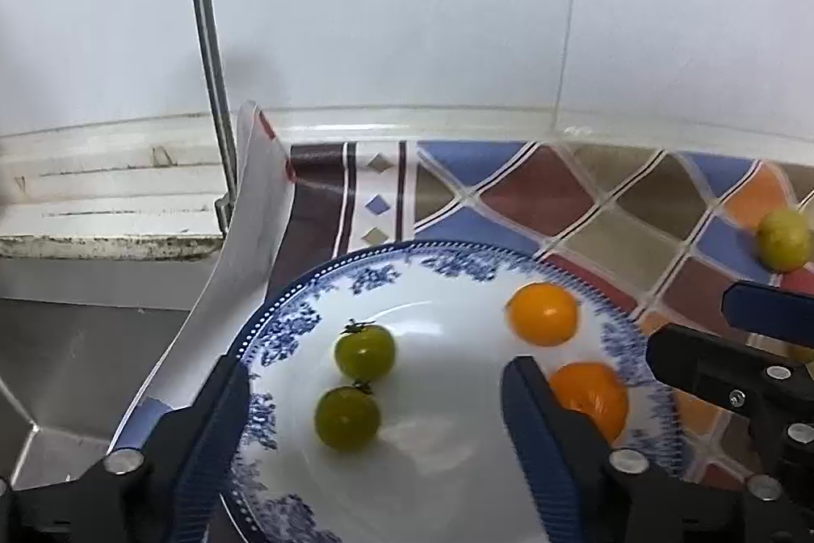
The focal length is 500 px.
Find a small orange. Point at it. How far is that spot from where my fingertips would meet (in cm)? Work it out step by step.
Where the fingertips would meet: at (374, 368), depth ≈ 13.1 cm
Small orange: at (540, 310), depth ≈ 23.5 cm
Ahead = object depth - fingertip depth = 23.5 - 13.1 = 10.4 cm
Right of the fingertips ≈ 8.2 cm
Down from the fingertips ≈ 0.1 cm
Distance = √(ahead² + right² + down²) = √(10.4² + 8.2² + 0.1²) = 13.2 cm
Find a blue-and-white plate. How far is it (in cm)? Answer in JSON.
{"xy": [414, 532], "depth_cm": 16.8}
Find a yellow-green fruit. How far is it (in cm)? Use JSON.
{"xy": [782, 241], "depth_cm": 26.6}
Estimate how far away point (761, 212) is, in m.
0.335
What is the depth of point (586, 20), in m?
0.302
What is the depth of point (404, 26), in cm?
31.1
